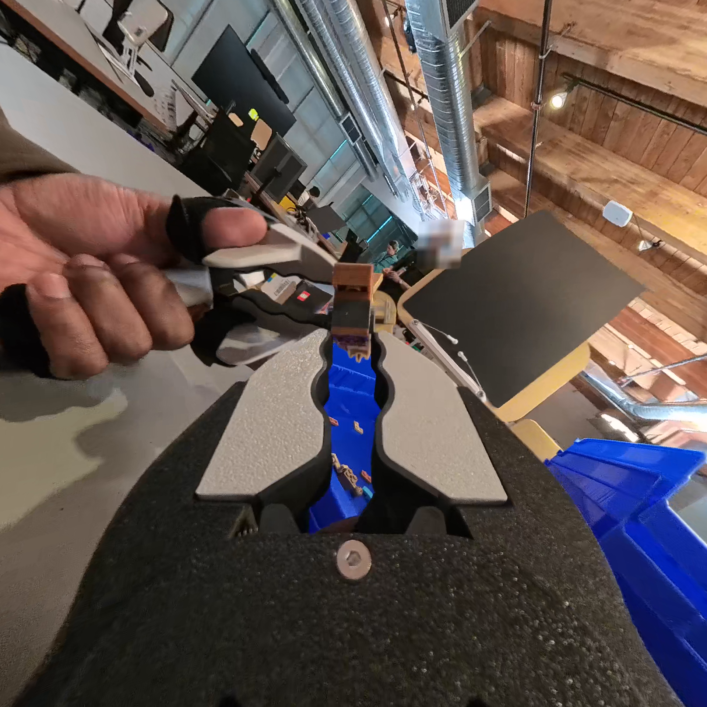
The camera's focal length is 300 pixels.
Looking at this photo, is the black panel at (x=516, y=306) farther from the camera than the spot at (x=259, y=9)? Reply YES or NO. NO
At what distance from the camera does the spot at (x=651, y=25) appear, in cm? 187.9 cm
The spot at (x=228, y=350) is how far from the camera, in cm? 17.1 cm
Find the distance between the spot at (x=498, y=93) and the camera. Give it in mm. 3526 mm
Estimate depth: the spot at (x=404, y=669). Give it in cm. 3.9 cm
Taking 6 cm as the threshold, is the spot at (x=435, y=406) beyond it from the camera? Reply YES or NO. YES
